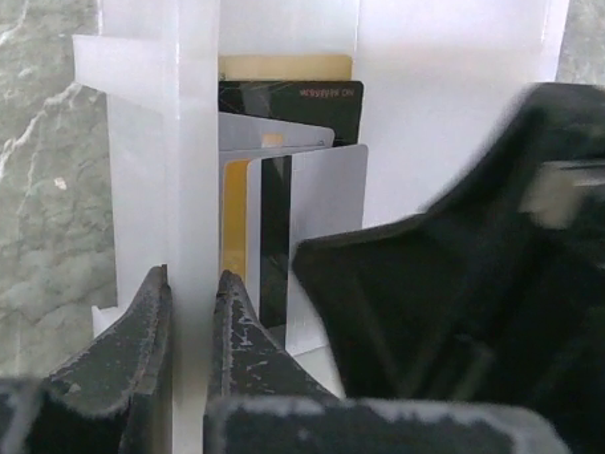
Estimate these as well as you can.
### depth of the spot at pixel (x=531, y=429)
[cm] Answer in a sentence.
Measured from the camera, the spot at pixel (x=531, y=429) is 3.6cm away.

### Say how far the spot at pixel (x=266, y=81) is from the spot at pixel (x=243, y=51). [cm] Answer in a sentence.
The direct distance between the spot at pixel (x=266, y=81) and the spot at pixel (x=243, y=51) works out to 1.3cm.

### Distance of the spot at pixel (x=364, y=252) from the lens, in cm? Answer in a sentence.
The distance between the lens and the spot at pixel (x=364, y=252) is 16.5cm.

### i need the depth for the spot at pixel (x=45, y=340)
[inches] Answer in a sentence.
The camera is separated from the spot at pixel (x=45, y=340) by 8.4in.

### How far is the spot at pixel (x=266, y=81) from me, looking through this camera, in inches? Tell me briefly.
The spot at pixel (x=266, y=81) is at a depth of 7.9in.

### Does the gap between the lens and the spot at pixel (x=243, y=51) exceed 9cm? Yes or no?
yes

